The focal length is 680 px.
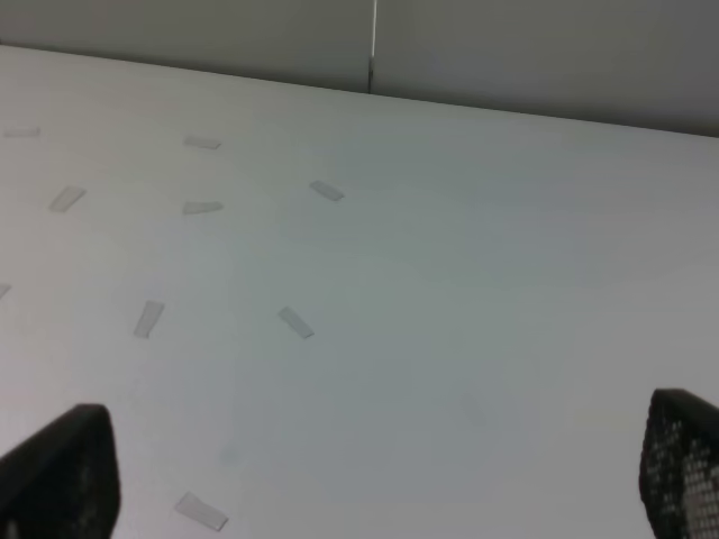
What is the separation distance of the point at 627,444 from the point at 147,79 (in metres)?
0.548

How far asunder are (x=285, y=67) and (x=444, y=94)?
16.8 centimetres

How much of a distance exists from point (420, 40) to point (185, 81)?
0.237 meters

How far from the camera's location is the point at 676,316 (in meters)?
0.500

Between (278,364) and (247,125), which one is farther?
(247,125)

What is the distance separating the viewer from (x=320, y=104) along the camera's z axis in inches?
26.40

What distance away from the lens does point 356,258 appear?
1.723ft

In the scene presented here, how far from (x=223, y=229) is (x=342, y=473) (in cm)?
22.8

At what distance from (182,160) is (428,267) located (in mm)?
241

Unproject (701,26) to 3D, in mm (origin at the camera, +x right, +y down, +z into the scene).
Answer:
(308, -223, 627)

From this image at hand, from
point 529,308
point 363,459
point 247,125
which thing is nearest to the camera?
point 363,459

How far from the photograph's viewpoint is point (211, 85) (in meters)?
0.686

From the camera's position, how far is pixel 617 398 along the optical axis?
1.471ft

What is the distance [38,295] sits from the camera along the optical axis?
0.487 metres

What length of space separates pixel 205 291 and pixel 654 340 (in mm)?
320

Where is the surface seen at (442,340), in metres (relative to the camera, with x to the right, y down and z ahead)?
(0.055, 0.048, 0.474)

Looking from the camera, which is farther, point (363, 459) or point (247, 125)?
point (247, 125)

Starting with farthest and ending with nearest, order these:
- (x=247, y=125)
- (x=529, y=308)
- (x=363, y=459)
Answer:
(x=247, y=125) > (x=529, y=308) > (x=363, y=459)

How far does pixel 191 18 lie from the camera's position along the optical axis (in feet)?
2.276

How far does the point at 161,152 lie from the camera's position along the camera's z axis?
60.6 centimetres

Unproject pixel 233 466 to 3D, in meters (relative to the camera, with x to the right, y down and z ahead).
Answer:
(-0.076, 0.114, 0.403)

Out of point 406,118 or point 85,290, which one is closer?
point 85,290

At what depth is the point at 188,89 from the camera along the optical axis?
2.228 feet
